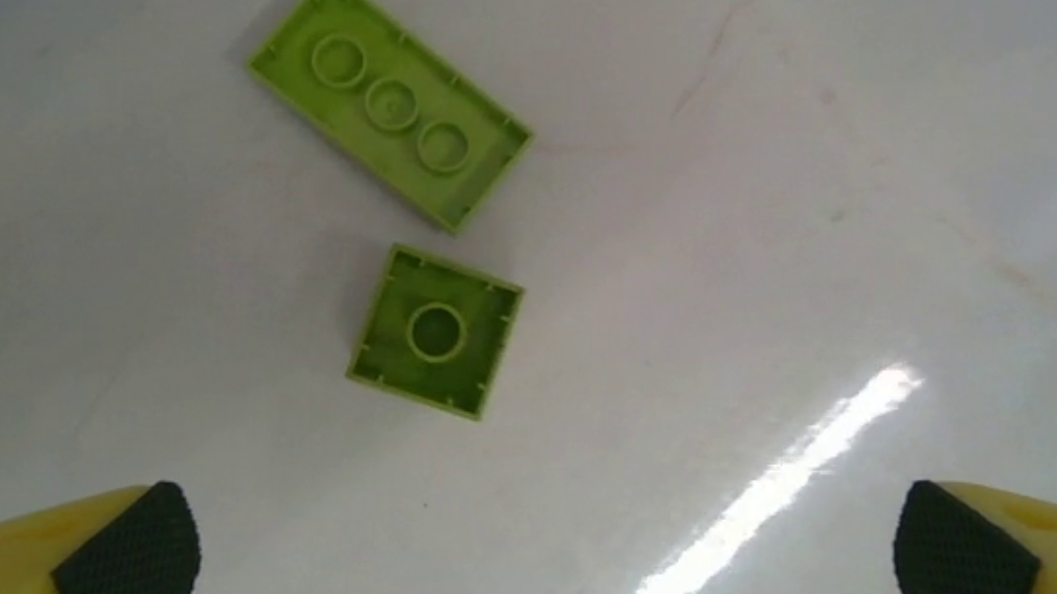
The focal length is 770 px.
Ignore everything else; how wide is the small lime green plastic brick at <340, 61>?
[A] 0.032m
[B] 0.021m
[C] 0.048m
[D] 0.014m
[A]
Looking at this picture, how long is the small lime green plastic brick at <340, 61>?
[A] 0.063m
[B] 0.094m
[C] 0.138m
[A]
